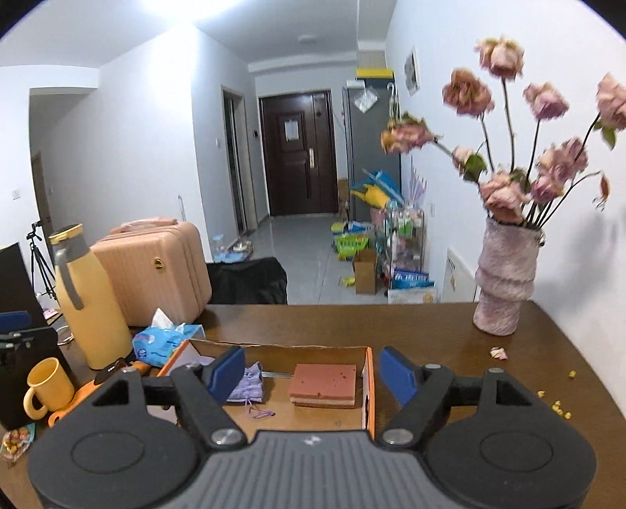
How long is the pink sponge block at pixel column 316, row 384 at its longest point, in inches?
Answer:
About 4.0in, I think.
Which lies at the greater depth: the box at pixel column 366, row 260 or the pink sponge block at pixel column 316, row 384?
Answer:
The box lies farther out.
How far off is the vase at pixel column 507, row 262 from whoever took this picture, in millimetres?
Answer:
About 460mm from the camera.
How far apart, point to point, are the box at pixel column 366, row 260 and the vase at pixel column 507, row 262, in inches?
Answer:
I'd say 69.9in.
